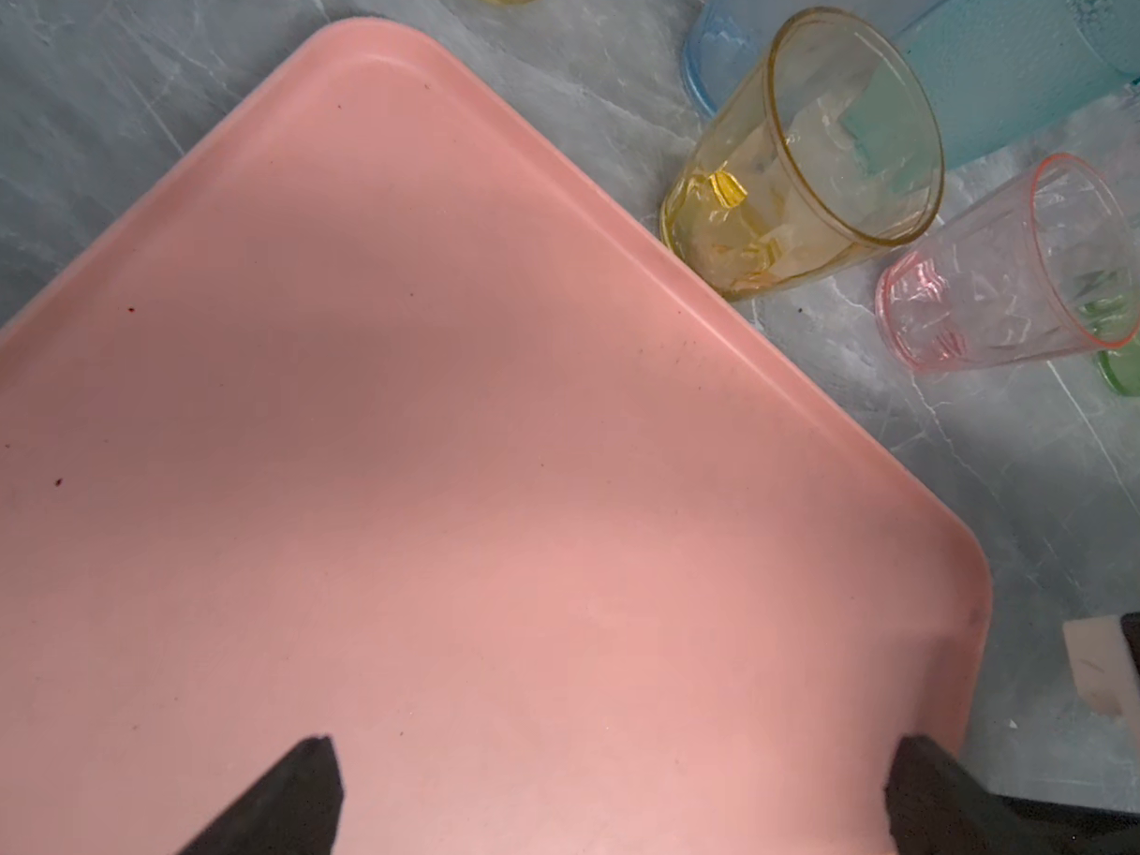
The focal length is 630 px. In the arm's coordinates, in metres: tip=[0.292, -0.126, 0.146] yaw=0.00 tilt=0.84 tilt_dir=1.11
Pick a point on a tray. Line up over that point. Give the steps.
Tray: at (379, 469)
Where the gripper would land: (435, 681)
Offset right in the picture ≈ -0.024 m
Offset up in the picture ≈ 0.065 m
Picture right, in the arm's axes = (cos(yaw), sin(yaw)) = (cos(0.00), sin(0.00)) = (1.000, 0.000)
Picture up, in the arm's axes = (-sin(yaw), cos(yaw)) = (0.000, 1.000)
Move = offset right × picture right + offset up × picture up = -0.024 × (1.000, 0.000) + 0.065 × (0.000, 1.000) = (-0.024, 0.065) m
New position = tip + move = (0.292, -0.126) + (-0.024, 0.065) = (0.268, -0.061) m
Length of the move = √((-0.024)² + 0.065²) = 0.069 m
Already lined up (within 0.02 m)? 0.069 ≥ 0.02, so no
